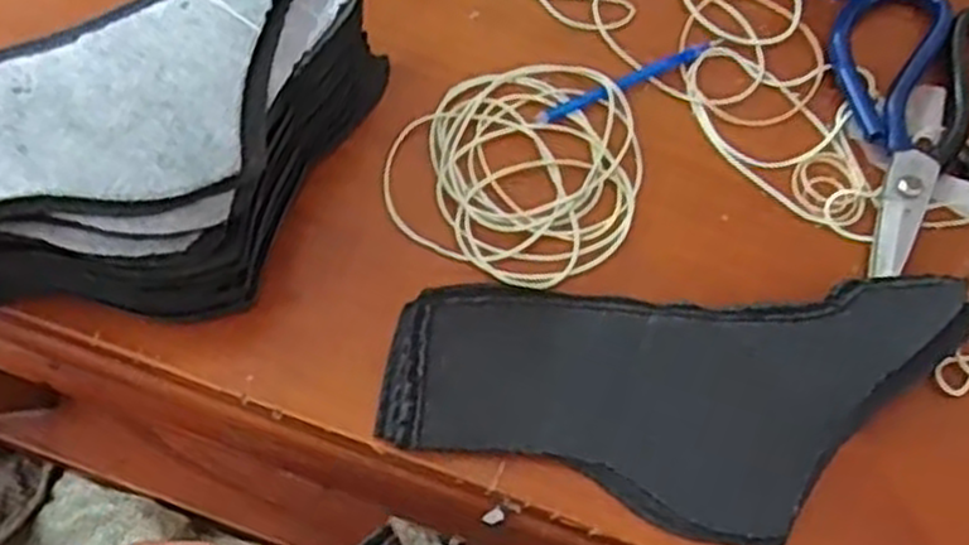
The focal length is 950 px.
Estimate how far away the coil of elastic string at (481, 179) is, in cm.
42.9
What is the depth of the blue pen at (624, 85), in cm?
45.3
